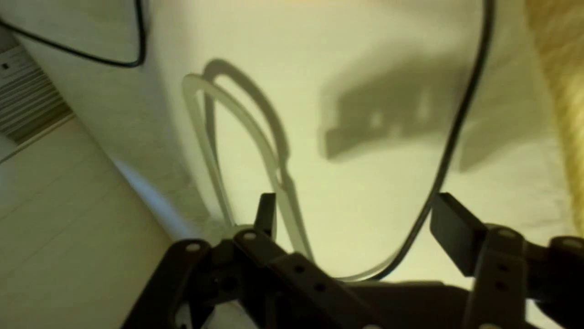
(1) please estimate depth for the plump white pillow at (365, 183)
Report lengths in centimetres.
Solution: 20.7
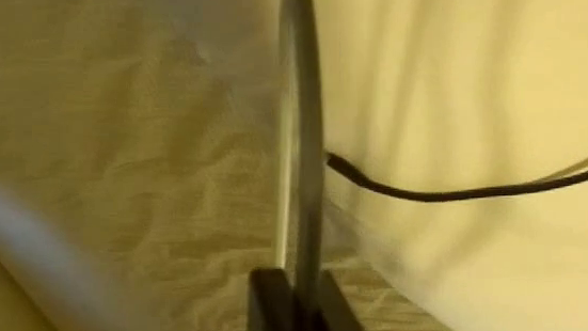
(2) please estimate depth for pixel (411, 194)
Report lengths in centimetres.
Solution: 48.5
